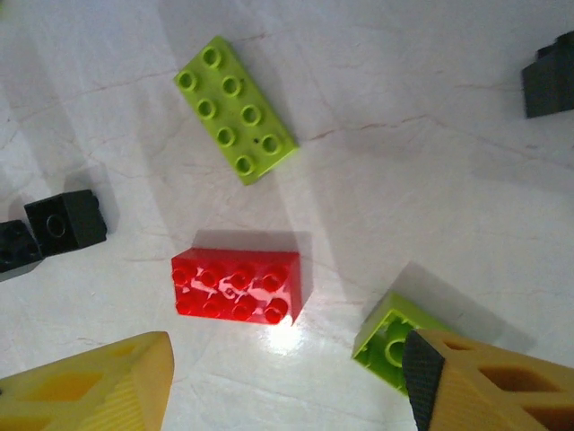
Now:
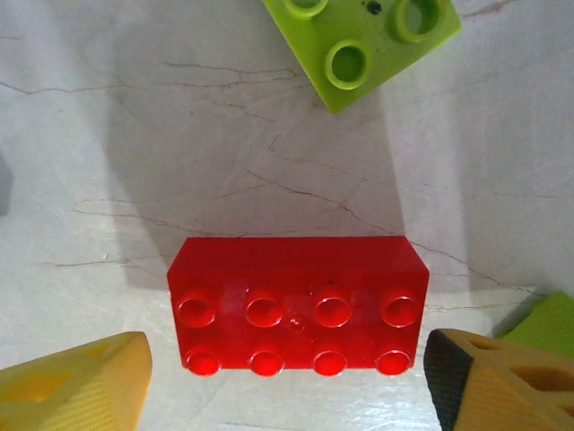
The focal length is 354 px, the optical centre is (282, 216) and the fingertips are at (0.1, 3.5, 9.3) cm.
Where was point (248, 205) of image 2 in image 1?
[218, 231]
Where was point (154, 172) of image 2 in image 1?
[176, 213]
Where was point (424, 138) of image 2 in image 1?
[299, 198]
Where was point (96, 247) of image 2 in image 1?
[150, 251]
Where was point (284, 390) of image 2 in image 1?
[242, 351]
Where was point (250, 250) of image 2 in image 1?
[213, 253]
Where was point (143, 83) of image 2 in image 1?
[173, 173]
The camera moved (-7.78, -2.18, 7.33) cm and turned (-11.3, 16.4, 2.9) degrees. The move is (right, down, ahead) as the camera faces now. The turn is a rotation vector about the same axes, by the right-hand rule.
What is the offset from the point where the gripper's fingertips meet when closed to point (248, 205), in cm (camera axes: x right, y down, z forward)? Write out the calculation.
In image 1: (218, 231)
Lens distortion: small
With the camera's turn undone = (218, 231) rotated by (11.3, -16.4, -2.9) degrees = (102, 165)
Parallax in x = 102 - 248 = -146 px
Pixels from centre = 102 - 282 = -180 px
Depth = (focal length × move right - pixels from centre × move ahead) / parallax = (354 × (-7.78) - (-180) × 7.33) / (-146) = (-2754.12 - (-1319.4)) / (-146) = -1434.72 / (-146) = 9.8 cm
Right of the camera = (x - centre x) × depth / focal length = (248 - 282) × 9.8 / 354 = -0.9 cm
Down from the camera = (y - centre y) × depth / focal length = (205 - 216) × 9.8 / 354 = -0.3 cm
From the fingertips = (right, down, depth) - fingertips = (-0.9, -0.3, 9.8) - (0.1, 3.5, 9.3) = (-1.0, -3.8, 0.5) cm
Would the fingertips close on that exact spot? no
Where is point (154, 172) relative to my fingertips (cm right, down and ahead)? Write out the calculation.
In image 1: (176, 213)
Lens distortion: small
With the camera's turn undone = (176, 213) rotated by (11.3, -16.4, -2.9) degrees = (45, 145)
Parallax in x = 45 - 154 = -109 px
Pixels from centre = 45 - 282 = -237 px
Depth = (focal length × move right - pixels from centre × move ahead) / parallax = (354 × (-7.78) - (-237) × 7.33) / (-109) = (-2754.12 - (-1737.21)) / (-109) = -1016.91 / (-109) = 9.3 cm
Right of the camera = (x - centre x) × depth / focal length = (154 - 282) × 9.3 / 354 = -3.4 cm
Down from the camera = (y - centre y) × depth / focal length = (172 - 216) × 9.3 / 354 = -1.2 cm
From the fingertips = (right, down, depth) - fingertips = (-3.4, -1.2, 9.3) - (0.1, 3.5, 9.3) = (-3.5, -4.7, 0.0) cm
Would the fingertips close on that exact spot? no
